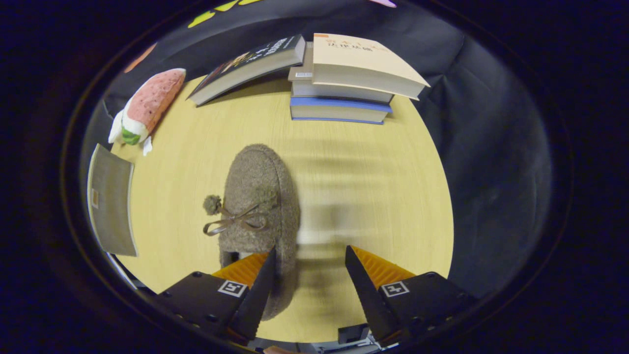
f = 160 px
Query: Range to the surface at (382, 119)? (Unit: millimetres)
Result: 246 millimetres
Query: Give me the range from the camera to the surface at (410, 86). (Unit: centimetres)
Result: 15.9 centimetres
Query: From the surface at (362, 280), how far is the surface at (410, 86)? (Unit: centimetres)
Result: 26.4 centimetres
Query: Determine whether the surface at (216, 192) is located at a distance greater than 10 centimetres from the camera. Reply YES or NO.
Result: YES
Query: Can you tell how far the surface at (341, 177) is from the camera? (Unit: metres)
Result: 0.214 metres
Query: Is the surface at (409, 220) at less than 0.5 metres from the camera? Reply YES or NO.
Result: YES
